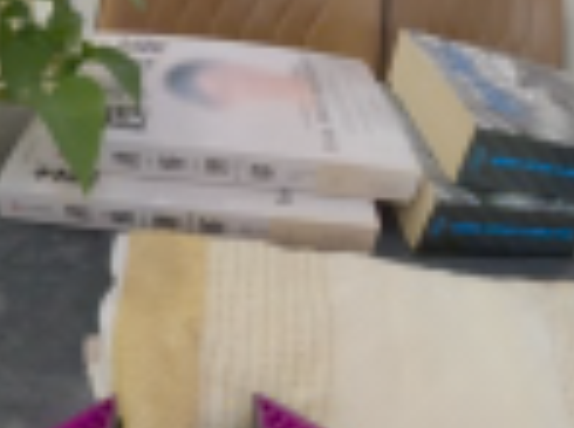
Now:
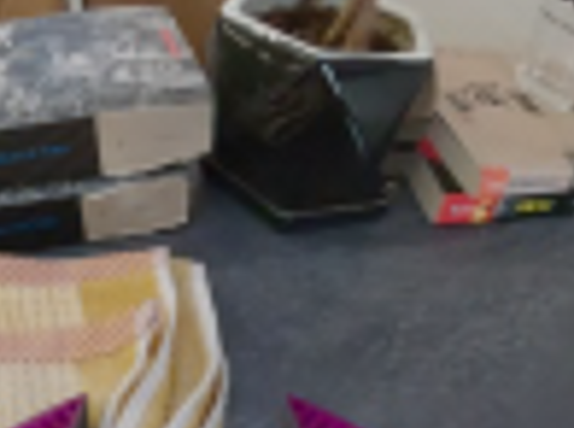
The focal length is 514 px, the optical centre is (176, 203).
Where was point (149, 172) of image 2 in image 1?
out of view
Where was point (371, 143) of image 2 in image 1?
out of view
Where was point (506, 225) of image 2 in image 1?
out of view
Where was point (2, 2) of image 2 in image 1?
[316, 18]
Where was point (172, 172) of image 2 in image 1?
out of view
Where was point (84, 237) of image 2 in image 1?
out of view
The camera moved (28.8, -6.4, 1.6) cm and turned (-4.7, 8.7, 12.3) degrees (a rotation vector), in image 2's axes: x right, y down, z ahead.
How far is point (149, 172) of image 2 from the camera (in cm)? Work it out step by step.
Match in image 1: out of view, so can't triangulate
Depth by eye ≈ 28.5 cm
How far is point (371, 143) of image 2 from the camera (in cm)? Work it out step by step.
Match in image 1: out of view, so can't triangulate
Depth by eye ≈ 26.0 cm
